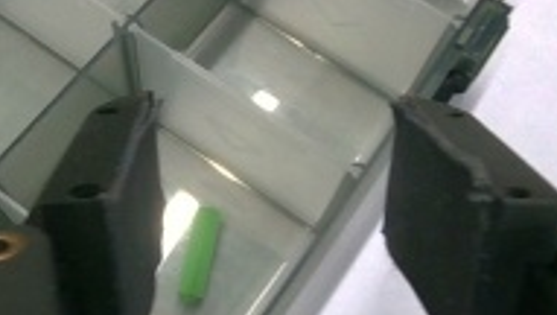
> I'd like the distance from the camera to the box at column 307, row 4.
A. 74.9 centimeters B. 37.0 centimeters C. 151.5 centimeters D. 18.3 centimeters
D.
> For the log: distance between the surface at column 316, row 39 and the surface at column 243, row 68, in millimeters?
23 millimeters
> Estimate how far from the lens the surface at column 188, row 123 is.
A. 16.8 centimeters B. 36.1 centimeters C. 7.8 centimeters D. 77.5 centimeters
A.
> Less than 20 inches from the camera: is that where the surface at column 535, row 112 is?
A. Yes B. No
A.
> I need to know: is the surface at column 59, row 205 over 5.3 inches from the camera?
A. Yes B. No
B.
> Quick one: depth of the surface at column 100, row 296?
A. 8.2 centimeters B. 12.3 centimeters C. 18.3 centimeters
A.
